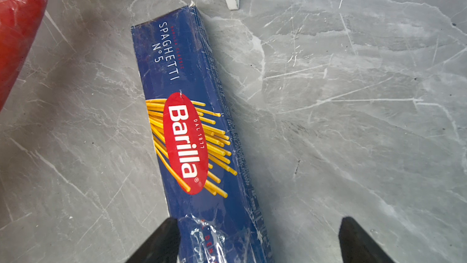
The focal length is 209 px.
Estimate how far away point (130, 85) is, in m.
0.24
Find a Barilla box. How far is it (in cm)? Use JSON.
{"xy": [194, 139], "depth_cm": 17.2}
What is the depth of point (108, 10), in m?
0.28
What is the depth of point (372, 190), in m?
0.18
